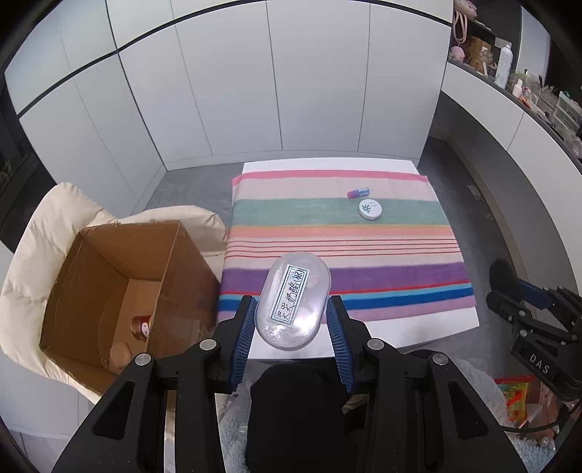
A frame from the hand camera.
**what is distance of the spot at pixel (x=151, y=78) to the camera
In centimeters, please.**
82.7 centimeters from the camera.

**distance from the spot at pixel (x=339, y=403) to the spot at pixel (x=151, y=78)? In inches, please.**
Straight line: 62.6 inches.

